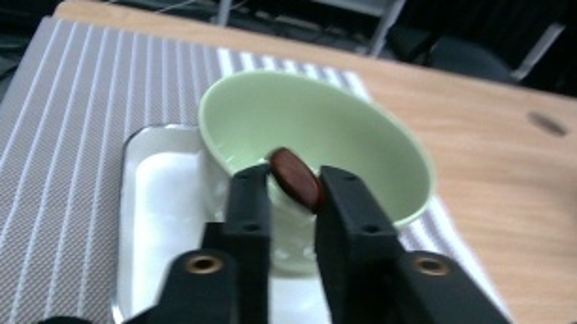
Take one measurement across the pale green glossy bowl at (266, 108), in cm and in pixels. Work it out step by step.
Real size: about 12.0 cm
Edge pixels: (200, 104), (434, 177)
Size in pixels = sqrt((434 - 200)^2 + (177 - 104)^2) = 245 px
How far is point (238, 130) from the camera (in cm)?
23.7
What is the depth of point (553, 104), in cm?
54.3
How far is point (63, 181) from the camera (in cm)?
22.6
